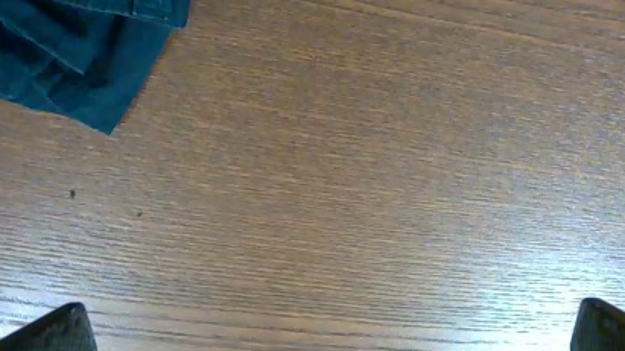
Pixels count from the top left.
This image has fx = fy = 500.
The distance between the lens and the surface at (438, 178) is 214 mm.
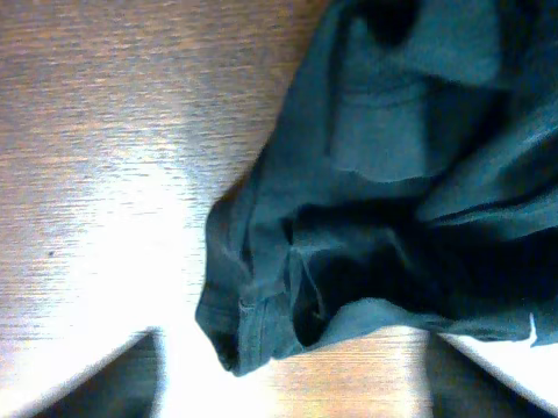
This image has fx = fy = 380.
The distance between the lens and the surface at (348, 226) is 114 mm.
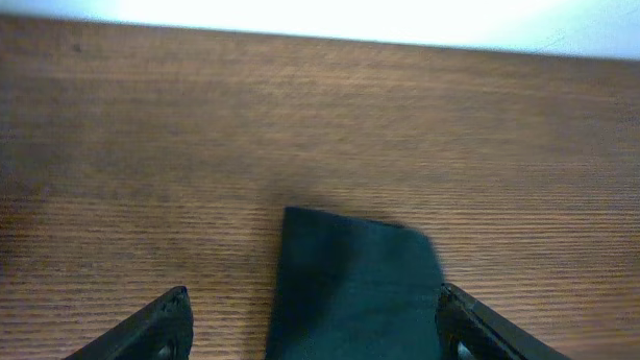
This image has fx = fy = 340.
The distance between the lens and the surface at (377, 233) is 140 mm.
